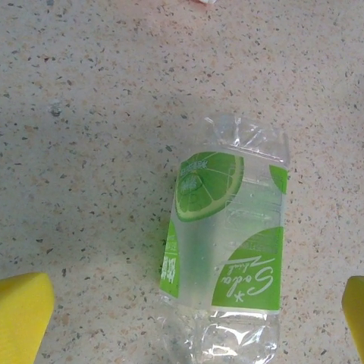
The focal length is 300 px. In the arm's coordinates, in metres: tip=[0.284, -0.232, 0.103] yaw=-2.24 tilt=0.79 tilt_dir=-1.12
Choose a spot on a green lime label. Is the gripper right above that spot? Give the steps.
Green lime label: pixel (227, 227)
Where the gripper would land: (137, 270)
Gap right in the image ≈ 0.029 m
Gap up in the image ≈ 0.023 m
Image right, in the arm's axes = (cos(yaw), sin(yaw)) = (cos(-2.24), sin(-2.24)) = (-0.620, -0.784)
Image up, in the arm's axes = (-sin(yaw), cos(yaw)) = (0.784, -0.620)
Move = gap right * image right + gap up * image up = 0.029 * (-0.620, -0.784) + 0.023 * (0.784, -0.620) = (0.000, -0.037) m
Target = tip + move = (0.284, -0.232) + (0.000, -0.037) = (0.284, -0.269) m
Distance to move = sqrt(0.000^2 + (-0.037)^2) = 0.037 m
Lined up (within 0.02 m)? 0.037 >= 0.02, so no
